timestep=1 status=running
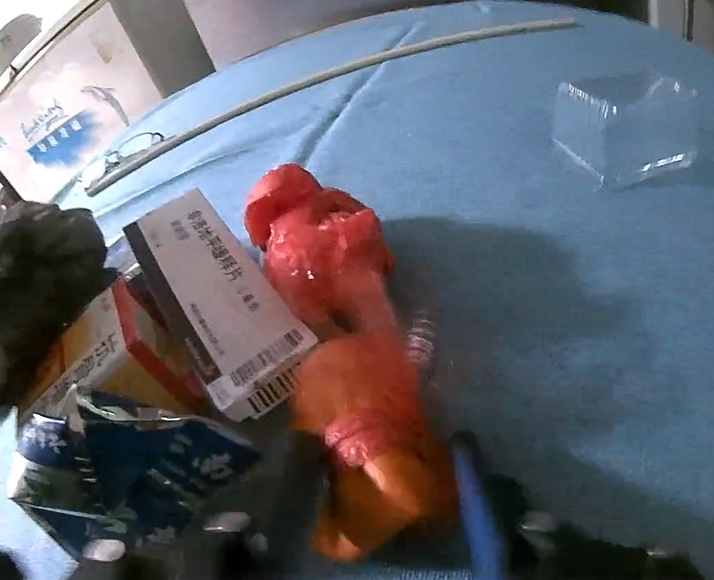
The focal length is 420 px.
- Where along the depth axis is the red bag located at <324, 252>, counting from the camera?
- 133 millimetres
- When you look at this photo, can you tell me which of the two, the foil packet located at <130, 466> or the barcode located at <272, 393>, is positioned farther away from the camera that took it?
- The barcode
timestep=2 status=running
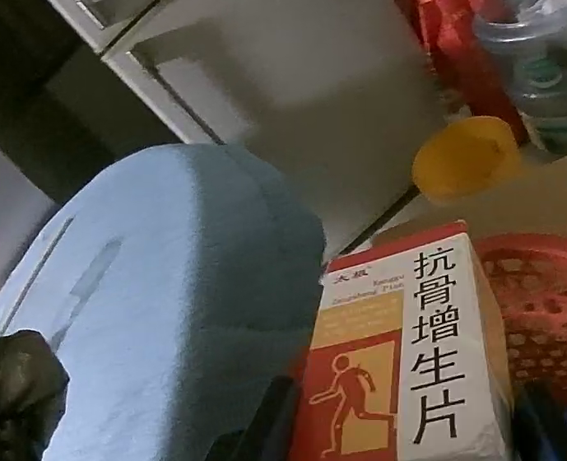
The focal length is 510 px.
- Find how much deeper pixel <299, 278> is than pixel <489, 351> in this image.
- 283 millimetres
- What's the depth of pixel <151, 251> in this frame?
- 410 millimetres
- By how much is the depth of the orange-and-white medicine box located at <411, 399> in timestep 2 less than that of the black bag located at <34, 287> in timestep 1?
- 48 millimetres
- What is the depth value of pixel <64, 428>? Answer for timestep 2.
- 343 millimetres
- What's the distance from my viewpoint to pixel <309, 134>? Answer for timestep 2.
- 1032 millimetres
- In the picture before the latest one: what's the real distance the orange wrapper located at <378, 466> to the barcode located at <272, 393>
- 59 millimetres
